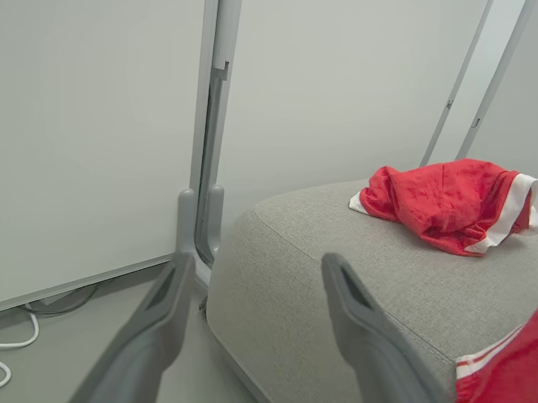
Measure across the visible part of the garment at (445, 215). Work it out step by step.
True size ~ 11.0 cm
Edge pixels: (445, 163), (445, 250)
Size in the image = 250 - 163 = 87 px
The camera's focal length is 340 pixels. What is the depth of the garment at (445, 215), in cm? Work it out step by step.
Distance = focal length * true size / size in the image = 340 * 11.0 / 87 = 43.0 cm
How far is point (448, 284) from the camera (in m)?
0.355
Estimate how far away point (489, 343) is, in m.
0.300
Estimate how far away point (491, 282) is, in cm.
36.6
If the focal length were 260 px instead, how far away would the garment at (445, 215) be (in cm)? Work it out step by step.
Distance = focal length * true size / size in the image = 260 * 11.0 / 87 = 32.9 cm
